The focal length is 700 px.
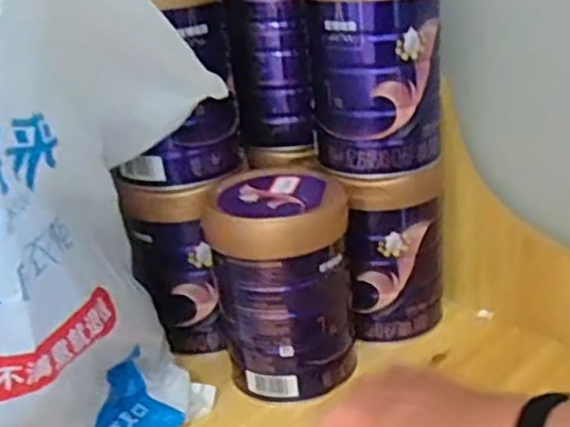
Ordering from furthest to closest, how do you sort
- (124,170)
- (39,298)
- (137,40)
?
(124,170) → (137,40) → (39,298)

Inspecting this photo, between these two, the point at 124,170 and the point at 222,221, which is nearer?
the point at 222,221

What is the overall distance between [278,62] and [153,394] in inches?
13.46

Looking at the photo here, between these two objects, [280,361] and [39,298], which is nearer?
[39,298]

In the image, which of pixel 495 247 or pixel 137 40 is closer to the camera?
pixel 137 40

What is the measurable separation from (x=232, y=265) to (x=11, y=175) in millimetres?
205

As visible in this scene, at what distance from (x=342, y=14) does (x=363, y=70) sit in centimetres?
4.9

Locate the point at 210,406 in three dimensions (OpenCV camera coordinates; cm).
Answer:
(-6.8, 18.1, 66.5)

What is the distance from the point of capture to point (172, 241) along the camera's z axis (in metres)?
0.71

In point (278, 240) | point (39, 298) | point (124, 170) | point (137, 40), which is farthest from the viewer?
point (124, 170)

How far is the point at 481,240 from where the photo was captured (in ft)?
2.49

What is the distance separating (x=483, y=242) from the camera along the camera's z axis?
29.78 inches

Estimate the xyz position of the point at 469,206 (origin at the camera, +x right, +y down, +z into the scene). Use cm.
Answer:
(20.5, -0.8, 75.7)

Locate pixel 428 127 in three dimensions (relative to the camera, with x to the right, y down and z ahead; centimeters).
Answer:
(13.8, -8.2, 66.2)

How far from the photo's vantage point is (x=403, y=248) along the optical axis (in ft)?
2.25

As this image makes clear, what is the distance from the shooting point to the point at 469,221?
765 mm

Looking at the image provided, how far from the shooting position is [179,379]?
672mm

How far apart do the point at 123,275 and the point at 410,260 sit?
275 mm

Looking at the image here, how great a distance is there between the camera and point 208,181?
680 mm

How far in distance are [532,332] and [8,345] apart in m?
0.51

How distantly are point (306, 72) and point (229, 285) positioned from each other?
0.23 m

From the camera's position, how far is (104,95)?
566 millimetres

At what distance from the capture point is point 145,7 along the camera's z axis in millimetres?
486
